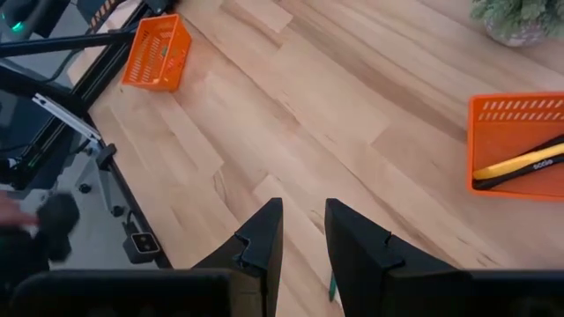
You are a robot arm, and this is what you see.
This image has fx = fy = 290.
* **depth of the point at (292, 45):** 51 cm.
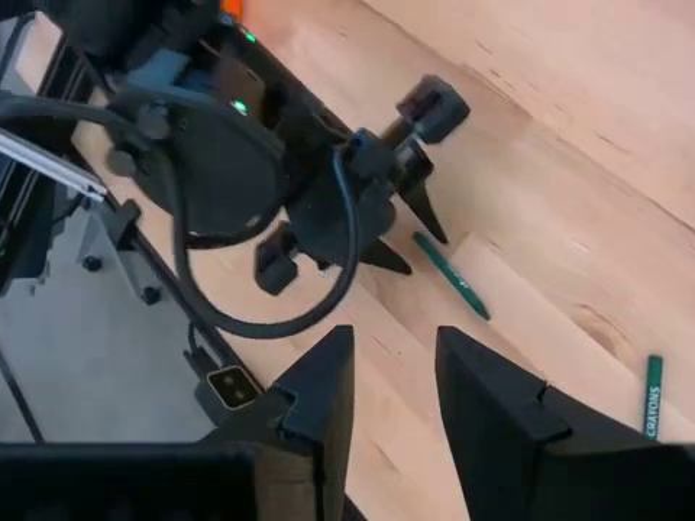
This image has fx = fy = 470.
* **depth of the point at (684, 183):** 29 cm.
